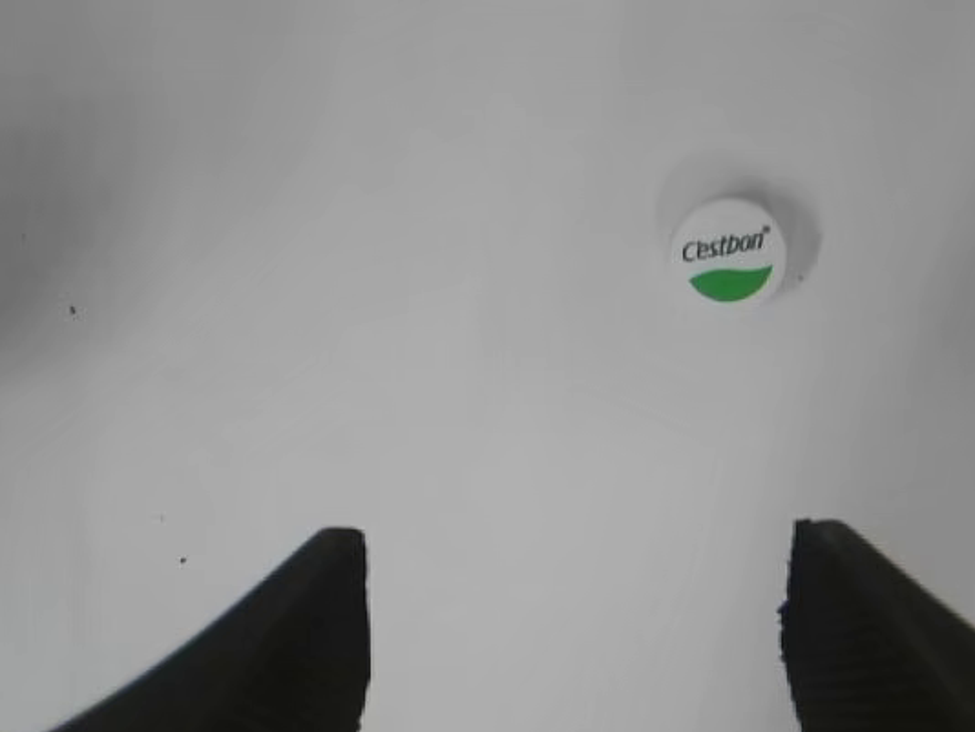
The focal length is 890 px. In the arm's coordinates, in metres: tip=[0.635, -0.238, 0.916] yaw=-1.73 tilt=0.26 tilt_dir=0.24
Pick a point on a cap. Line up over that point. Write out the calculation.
Cap: pixel (727, 247)
Where the gripper would land: (618, 411)
Gap right in the image: about 0.027 m
Gap up in the image: about 0.045 m
Image right, in the arm's axes = (cos(yaw), sin(yaw)) = (cos(-1.73), sin(-1.73)) = (-0.159, -0.987)
Image up, in the arm's axes = (-sin(yaw), cos(yaw)) = (0.987, -0.159)
Move = gap right * image right + gap up * image up = 0.027 * (-0.159, -0.987) + 0.045 * (0.987, -0.159) = (0.040, -0.034) m
Goal = tip + move = (0.635, -0.238) + (0.040, -0.034) = (0.675, -0.272) m
Distance to move = sqrt(0.040^2 + (-0.034)^2) = 0.052 m
Lined up before the move (within 0.02 m)? 0.052 >= 0.02, so no
